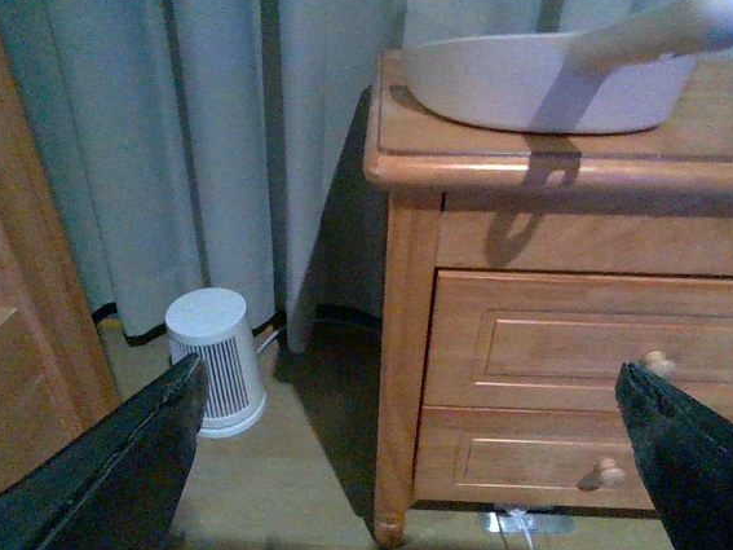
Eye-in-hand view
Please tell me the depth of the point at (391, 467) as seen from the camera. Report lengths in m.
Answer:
0.511m.
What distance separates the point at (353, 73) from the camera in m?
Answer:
0.685m.
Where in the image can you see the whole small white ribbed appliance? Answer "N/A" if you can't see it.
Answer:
(217, 363)
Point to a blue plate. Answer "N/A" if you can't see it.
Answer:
N/A
